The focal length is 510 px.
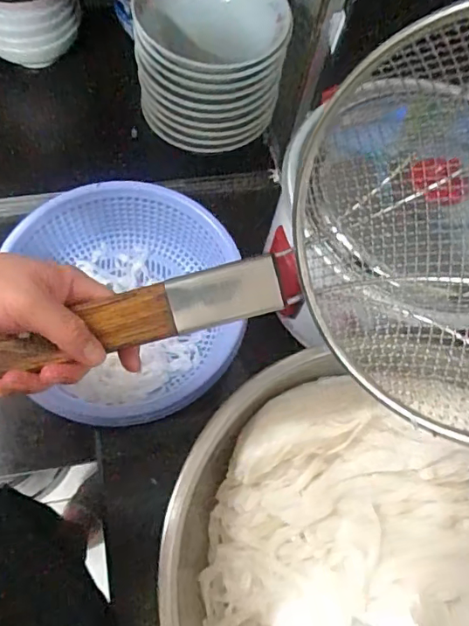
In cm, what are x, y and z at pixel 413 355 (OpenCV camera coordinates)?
(10.9, 2.6, 32.5)

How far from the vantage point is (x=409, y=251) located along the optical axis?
0.330 metres

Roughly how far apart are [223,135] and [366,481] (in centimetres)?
49.1

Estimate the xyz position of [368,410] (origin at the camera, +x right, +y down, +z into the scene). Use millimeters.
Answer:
(125, 91, 497)

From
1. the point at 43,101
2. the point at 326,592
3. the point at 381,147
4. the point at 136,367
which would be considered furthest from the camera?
the point at 43,101

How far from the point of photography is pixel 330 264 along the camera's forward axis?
33.6 centimetres

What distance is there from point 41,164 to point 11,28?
0.242m

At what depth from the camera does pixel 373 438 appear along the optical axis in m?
0.512

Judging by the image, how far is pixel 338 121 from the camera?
295 mm

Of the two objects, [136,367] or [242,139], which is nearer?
[136,367]

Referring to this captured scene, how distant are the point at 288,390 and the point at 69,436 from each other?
324mm

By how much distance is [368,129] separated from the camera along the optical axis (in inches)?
11.81

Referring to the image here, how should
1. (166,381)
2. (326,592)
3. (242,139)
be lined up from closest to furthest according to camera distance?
(326,592) → (166,381) → (242,139)

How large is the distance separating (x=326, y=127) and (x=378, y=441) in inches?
12.85

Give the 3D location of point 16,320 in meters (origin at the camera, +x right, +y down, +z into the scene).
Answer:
(-0.126, 0.004, 0.289)

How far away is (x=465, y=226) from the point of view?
0.314 meters

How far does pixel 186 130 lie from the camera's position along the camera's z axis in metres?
0.722

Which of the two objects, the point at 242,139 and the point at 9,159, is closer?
the point at 242,139

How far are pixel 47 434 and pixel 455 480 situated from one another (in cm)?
48.1

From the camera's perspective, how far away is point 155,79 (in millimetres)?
648

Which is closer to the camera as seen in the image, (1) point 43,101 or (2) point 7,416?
(2) point 7,416

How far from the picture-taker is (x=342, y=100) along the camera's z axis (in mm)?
284

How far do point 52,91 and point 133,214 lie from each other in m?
0.379
